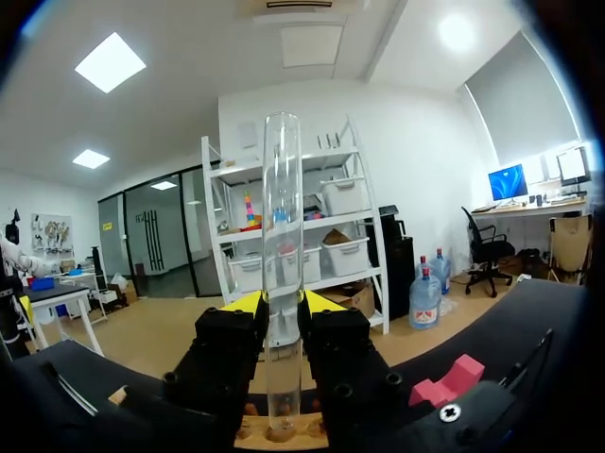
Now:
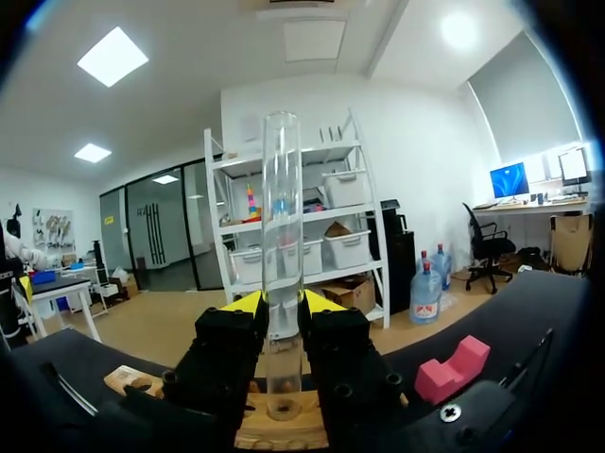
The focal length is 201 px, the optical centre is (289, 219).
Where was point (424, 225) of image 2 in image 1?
[423, 230]
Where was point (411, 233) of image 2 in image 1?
[410, 239]
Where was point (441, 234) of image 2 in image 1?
[440, 239]
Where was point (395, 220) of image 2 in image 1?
[394, 226]
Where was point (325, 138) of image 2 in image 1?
[323, 145]
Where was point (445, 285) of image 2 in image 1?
[445, 289]
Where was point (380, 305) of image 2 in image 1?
[379, 311]
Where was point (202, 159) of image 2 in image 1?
[200, 166]
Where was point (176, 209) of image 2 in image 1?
[174, 216]
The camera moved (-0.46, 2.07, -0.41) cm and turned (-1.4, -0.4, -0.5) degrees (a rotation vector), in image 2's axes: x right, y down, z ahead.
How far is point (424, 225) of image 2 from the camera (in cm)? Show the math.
Same point in image 1: (423, 230)
Lens distortion: too large to triangulate
Depth by eye ≈ 179.2 cm
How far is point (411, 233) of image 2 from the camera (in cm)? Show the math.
Same point in image 1: (410, 239)
Lens distortion: too large to triangulate
Depth by eye ≈ 145.4 cm
